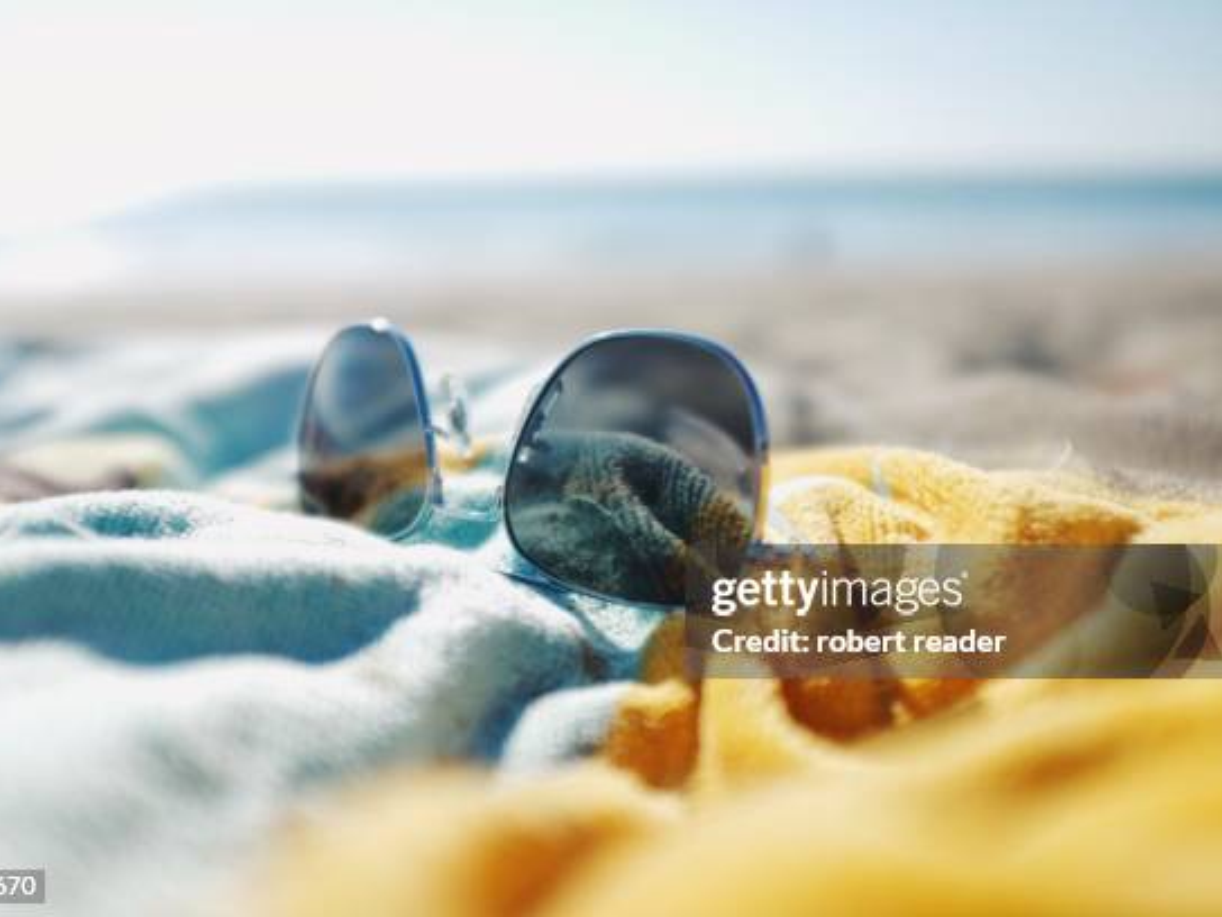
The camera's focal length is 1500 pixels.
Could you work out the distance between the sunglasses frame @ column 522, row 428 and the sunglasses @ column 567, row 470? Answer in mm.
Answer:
About 16 millimeters
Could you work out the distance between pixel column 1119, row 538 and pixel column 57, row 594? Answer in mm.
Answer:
About 207 millimeters
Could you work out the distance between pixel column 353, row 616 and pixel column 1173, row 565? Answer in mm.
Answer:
About 159 millimeters
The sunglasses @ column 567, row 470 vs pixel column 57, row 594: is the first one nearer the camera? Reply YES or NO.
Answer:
NO
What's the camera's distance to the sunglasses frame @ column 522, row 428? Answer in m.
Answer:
About 0.365 meters
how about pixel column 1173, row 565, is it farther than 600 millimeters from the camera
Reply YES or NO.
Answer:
NO
